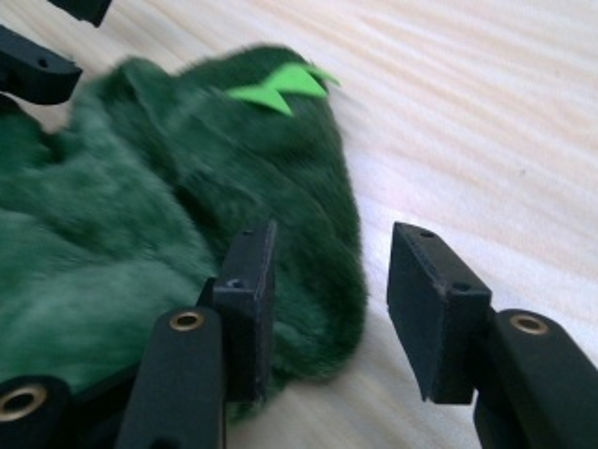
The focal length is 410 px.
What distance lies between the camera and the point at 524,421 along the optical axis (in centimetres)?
5.3

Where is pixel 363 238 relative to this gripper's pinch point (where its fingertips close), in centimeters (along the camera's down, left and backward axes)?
(-0.1, -1.6, -3.5)

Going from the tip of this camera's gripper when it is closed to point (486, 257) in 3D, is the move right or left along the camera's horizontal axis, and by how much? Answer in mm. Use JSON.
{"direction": "right", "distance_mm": 57}

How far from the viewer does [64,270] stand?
0.365 ft

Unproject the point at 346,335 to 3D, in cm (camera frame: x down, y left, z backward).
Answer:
(3.4, -1.4, -12.3)

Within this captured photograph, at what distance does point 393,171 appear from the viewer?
158 mm

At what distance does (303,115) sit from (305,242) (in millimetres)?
44

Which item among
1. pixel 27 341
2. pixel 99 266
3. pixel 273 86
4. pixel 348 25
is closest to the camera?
pixel 27 341

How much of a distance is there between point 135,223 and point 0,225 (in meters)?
0.037

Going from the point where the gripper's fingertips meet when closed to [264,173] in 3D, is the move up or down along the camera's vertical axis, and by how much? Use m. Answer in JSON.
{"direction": "up", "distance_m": 0.022}

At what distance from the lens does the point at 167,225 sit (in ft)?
0.407

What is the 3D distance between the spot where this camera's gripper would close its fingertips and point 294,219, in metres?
0.014

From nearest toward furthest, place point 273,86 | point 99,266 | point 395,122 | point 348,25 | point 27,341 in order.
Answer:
point 27,341, point 99,266, point 273,86, point 395,122, point 348,25

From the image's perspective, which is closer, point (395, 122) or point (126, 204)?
point (126, 204)

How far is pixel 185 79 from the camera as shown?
14.2cm

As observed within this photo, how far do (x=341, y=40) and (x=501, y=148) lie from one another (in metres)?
0.089

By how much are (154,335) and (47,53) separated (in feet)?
0.423

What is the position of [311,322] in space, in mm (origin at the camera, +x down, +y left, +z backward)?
(30, -4, -123)

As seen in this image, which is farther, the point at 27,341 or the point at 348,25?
the point at 348,25

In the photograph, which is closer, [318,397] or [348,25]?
[318,397]

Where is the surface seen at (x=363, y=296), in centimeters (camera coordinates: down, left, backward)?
(2.1, -1.9, -12.1)

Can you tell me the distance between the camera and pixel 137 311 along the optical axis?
90mm

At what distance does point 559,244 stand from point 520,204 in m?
0.018

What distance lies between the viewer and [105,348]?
0.275 feet

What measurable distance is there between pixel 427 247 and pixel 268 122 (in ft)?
0.222

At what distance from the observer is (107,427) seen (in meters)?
0.059

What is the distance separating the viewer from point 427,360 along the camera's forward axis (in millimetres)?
78
